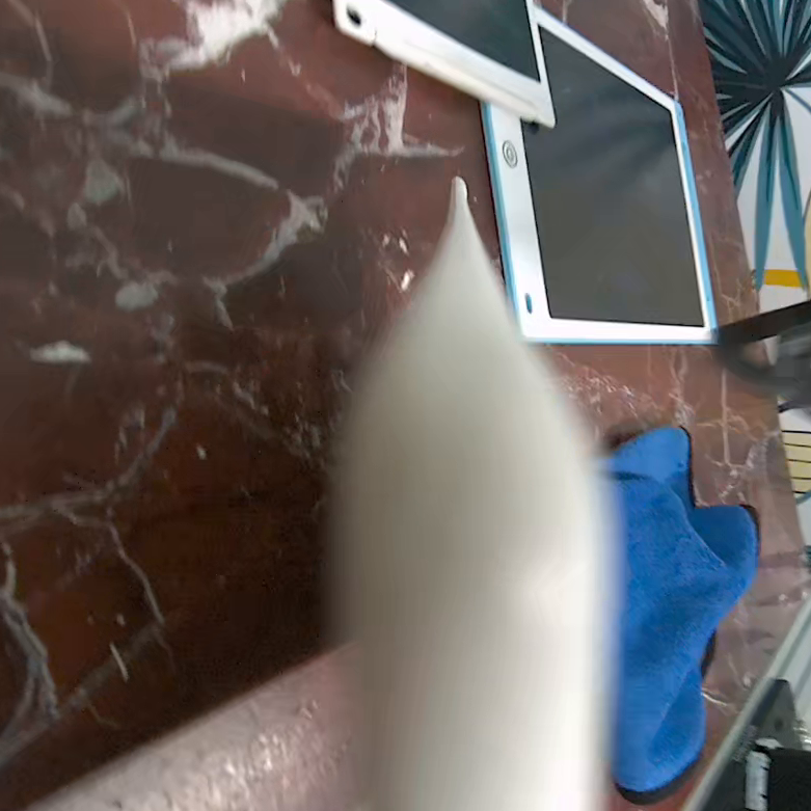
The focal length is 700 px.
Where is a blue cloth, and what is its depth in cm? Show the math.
Pixel: (693, 546)
Edge pixels: (683, 431), (687, 770)
Size in the image = √((687 - 683)² + (770 - 431)²) = 339 px
Real size ≈ 18.7 cm
Distance from the camera = focal length × real size / size in the image = 700 × 18.7 / 339 = 38.6 cm
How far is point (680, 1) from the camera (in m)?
0.637
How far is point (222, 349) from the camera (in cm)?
22.7
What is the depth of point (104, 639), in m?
0.186
